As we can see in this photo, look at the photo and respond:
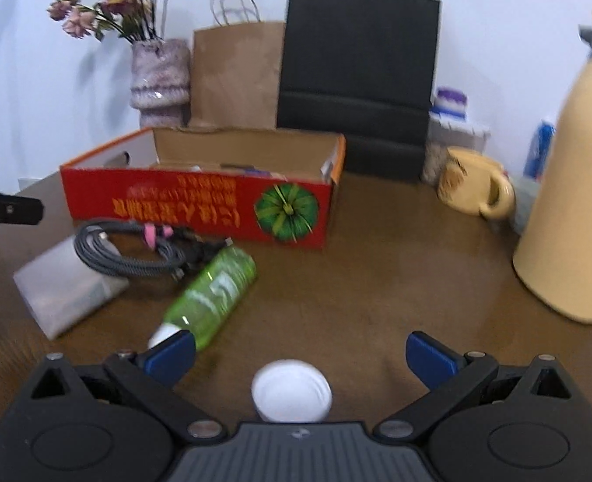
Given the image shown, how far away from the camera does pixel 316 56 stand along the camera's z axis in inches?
18.55

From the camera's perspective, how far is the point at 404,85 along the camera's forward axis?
451 millimetres

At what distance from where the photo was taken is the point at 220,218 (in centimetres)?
31.1

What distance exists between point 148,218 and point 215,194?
0.090 metres

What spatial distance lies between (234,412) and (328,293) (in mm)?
126

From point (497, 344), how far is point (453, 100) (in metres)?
0.404

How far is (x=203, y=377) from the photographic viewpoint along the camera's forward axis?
0.587ft

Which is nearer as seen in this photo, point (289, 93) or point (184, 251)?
point (184, 251)

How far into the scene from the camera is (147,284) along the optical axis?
250mm

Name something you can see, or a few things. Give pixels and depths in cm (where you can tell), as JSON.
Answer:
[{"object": "clear flat case", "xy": [65, 286]}, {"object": "coiled grey cable", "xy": [126, 251]}, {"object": "green bottle", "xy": [214, 291], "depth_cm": 20.7}]

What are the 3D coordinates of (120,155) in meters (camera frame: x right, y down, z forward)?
(-0.266, -0.131, 0.431)

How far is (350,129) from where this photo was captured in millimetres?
510

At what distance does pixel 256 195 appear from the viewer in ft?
0.956

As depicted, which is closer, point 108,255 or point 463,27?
point 108,255

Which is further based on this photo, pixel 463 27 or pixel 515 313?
pixel 463 27

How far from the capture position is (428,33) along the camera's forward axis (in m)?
0.399

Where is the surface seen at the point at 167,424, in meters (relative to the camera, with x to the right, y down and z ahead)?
(-0.026, 0.037, 0.055)

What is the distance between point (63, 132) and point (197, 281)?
0.993 metres
